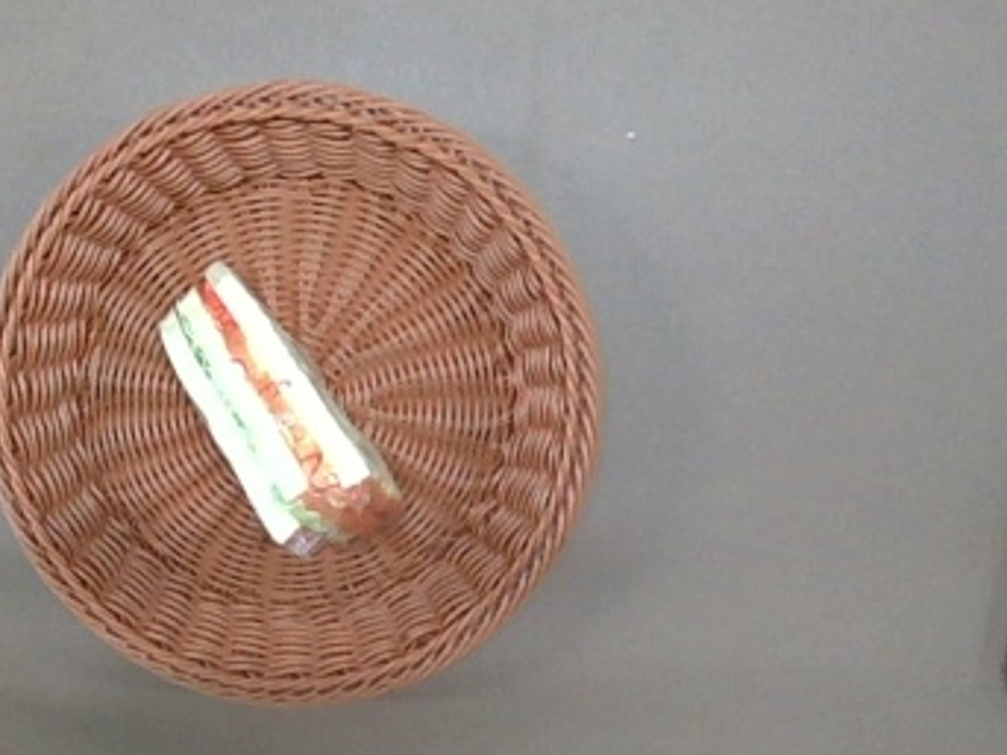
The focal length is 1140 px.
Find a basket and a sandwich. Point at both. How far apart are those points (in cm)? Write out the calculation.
Basket: at (107, 568), depth ≈ 57.9 cm
Sandwich: at (271, 412), depth ≈ 49.7 cm
Difference across the image ≈ 11.4 cm
Depth difference = 57.9 - 49.7 = 8.2 cm
Straight-line distance = √(difference across the image² + depth difference²) = √(11.4² + 8.2²) = 14.0 cm
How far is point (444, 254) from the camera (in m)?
0.566
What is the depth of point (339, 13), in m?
0.555
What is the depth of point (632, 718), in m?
0.626
